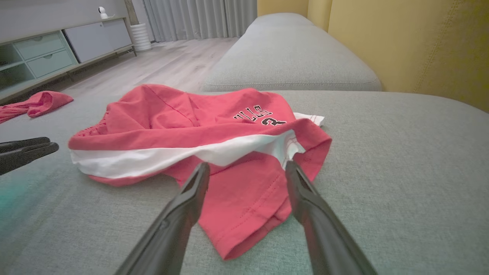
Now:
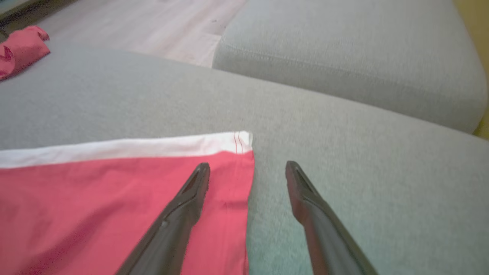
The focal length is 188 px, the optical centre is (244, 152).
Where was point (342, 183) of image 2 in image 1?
[301, 108]
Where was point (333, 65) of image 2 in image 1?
[282, 81]
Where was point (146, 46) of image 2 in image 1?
hidden
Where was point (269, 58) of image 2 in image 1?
[240, 85]
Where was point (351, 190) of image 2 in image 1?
[307, 109]
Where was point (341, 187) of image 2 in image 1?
[301, 109]
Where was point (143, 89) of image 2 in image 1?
hidden
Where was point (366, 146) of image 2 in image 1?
[309, 97]
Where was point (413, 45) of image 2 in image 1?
[325, 64]
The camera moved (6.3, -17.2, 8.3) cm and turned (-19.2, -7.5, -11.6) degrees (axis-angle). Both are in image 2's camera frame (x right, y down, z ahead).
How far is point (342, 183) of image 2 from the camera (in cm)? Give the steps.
Match in image 1: (301, 108)
Lens distortion: small
With the camera's turn undone = (301, 108) rotated by (19.2, 7.5, 11.6) degrees = (357, 47)
Shift in y = 47 - 183 = -136 px
Pixels from centre = 47 - 152 = -105 px
Depth = (focal length * move down - pixels from centre * move ahead) / shift = (188 * (-17.2) - (-105) * 8.3) / (-136) = (-3233.6 - (-871.5)) / (-136) = -2362.1 / (-136) = 17.4 cm
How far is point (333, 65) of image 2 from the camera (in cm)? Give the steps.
Match in image 1: (282, 81)
Lens distortion: small
With the camera's turn undone = (282, 81) rotated by (19.2, 7.5, 11.6) degrees = (345, 5)
Shift in y = 5 - 65 = -60 px
Pixels from centre = 5 - 152 = -147 px
Depth = (focal length * move down - pixels from centre * move ahead) / shift = (188 * (-17.2) - (-147) * 8.3) / (-60) = (-3233.6 - (-1220.1)) / (-60) = -2013.5 / (-60) = 33.6 cm
